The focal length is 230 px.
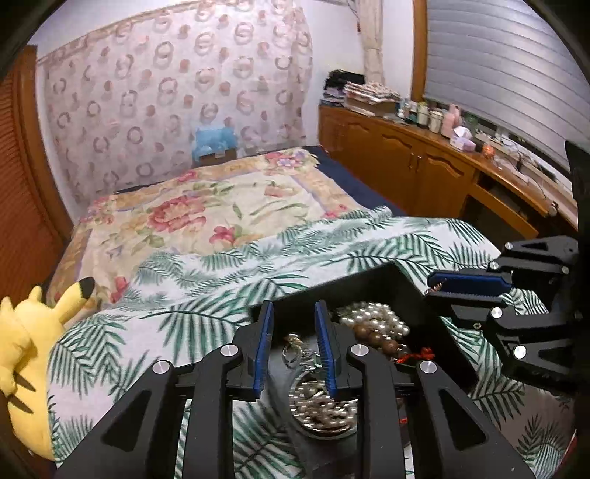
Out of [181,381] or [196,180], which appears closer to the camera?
[181,381]

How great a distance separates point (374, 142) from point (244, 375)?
166.4 centimetres

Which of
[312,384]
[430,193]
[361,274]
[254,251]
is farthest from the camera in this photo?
[430,193]

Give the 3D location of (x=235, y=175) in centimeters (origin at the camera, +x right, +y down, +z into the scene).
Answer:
(-29.7, -38.2, 107.7)

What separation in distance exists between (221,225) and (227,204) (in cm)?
14.6

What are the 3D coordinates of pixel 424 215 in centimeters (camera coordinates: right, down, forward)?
(80.2, -21.9, 121.9)

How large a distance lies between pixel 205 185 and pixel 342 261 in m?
0.954

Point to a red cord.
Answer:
(417, 356)

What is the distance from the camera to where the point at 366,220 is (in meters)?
0.457

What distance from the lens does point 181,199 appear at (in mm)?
933

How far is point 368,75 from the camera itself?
1.427 metres

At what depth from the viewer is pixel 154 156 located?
4.823 feet

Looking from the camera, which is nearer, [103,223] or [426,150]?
[103,223]

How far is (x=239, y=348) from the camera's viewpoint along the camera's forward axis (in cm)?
8.0

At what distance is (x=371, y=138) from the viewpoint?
1.411m

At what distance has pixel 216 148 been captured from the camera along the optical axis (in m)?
1.593

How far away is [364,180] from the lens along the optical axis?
1.649 m

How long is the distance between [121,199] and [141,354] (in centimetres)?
114.4
